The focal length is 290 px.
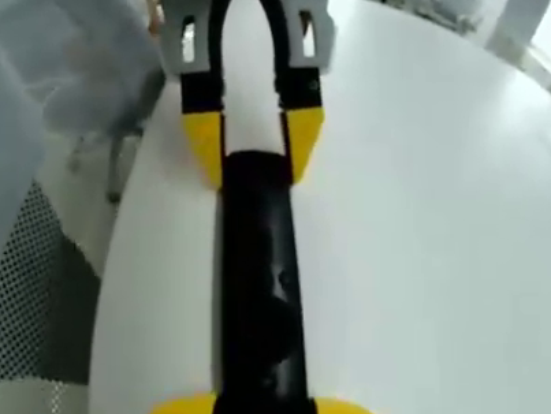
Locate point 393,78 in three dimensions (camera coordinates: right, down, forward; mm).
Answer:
(136, -154, 296)

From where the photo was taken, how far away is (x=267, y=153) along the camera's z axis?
0.176 m

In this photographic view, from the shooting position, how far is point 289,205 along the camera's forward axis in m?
0.163

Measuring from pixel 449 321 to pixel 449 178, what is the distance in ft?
0.402

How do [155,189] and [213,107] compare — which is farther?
[155,189]

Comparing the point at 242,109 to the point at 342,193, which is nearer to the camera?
the point at 342,193

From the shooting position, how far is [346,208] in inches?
6.96

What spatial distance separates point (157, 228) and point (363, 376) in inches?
5.35

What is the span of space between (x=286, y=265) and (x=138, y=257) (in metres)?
0.080

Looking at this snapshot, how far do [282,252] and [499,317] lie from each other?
0.530 feet

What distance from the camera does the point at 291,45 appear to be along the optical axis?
138mm

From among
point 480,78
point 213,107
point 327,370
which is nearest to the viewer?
point 327,370

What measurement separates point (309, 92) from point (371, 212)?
0.273 ft

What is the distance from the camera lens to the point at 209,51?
5.42 inches

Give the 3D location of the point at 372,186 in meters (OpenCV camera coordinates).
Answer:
(0.066, -0.015, 0.191)

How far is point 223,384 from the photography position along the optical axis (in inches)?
3.97

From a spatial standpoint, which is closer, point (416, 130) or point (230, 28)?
point (416, 130)

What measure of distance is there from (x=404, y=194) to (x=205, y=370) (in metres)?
0.168

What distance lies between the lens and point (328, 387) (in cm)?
11.6

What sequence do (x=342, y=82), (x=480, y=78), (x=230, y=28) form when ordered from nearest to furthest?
(x=342, y=82) → (x=230, y=28) → (x=480, y=78)

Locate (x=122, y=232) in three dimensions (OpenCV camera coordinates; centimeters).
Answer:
(-8.8, 1.3, 15.0)

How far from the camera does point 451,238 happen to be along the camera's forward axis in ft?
0.578

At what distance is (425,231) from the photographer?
17.6cm
